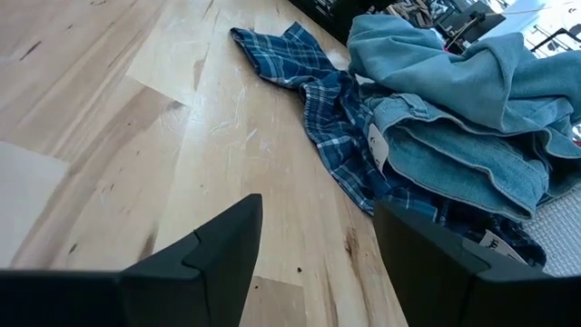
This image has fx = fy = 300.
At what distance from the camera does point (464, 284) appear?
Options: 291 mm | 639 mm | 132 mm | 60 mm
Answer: 60 mm
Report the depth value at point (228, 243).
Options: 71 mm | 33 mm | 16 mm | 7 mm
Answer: 71 mm
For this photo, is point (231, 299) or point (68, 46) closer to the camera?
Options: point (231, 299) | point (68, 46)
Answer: point (231, 299)
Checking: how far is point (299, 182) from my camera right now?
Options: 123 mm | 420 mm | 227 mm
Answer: 227 mm
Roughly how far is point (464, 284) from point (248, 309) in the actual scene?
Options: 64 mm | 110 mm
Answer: 110 mm
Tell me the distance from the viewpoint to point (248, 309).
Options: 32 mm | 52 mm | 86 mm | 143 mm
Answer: 143 mm
